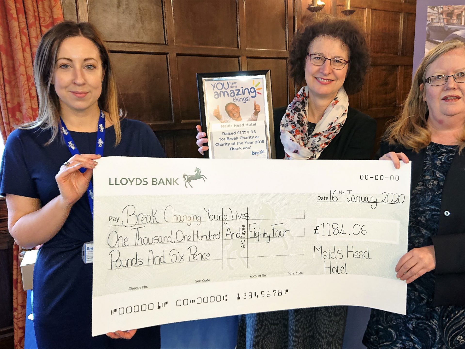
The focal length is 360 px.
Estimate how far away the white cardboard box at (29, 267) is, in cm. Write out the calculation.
Edges: (30, 250), (24, 290)
Actual size ≈ 18.6 cm
Size in the image = √((30 − 24)² + (290 − 250)²) = 40 px
Distance from the camera = focal length × actual size ÷ size in the image = 360 × 18.6 ÷ 40 = 167.4 cm
